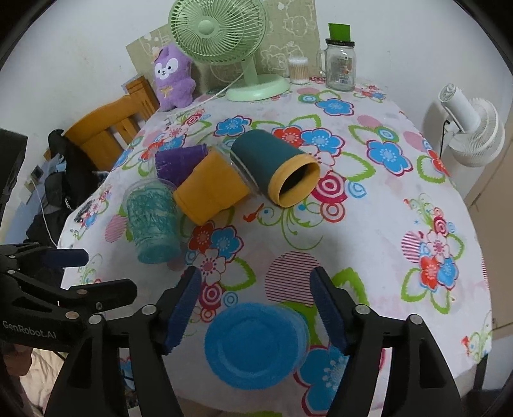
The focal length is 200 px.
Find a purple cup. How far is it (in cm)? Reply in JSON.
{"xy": [175, 164], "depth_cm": 23.2}
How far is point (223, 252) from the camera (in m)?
0.215
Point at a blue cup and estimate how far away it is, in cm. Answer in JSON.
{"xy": [150, 204], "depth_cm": 19.4}
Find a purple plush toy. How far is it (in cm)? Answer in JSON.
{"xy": [175, 84], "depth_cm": 43.6}
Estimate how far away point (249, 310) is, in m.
0.099
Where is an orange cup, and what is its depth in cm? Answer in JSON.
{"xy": [214, 186], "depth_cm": 20.1}
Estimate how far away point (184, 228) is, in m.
0.244
